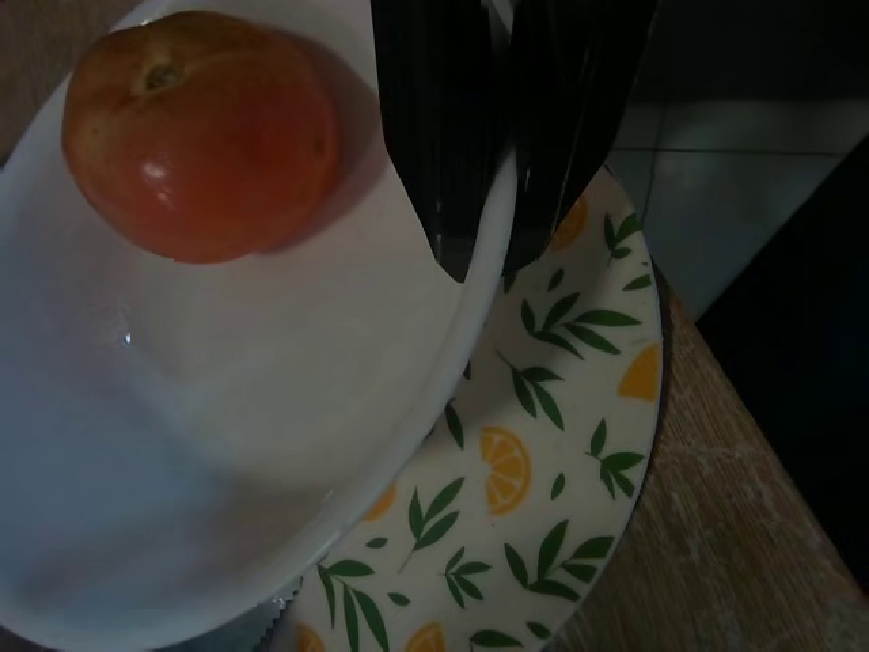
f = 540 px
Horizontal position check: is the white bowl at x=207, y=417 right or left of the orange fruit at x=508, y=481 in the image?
Left.
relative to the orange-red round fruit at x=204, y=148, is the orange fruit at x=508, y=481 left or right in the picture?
Right.
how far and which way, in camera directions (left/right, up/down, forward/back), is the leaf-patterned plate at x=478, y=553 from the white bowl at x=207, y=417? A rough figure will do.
Right: 7 cm, down: 3 cm, back: 1 cm.
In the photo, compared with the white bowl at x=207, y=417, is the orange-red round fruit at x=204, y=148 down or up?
Up.
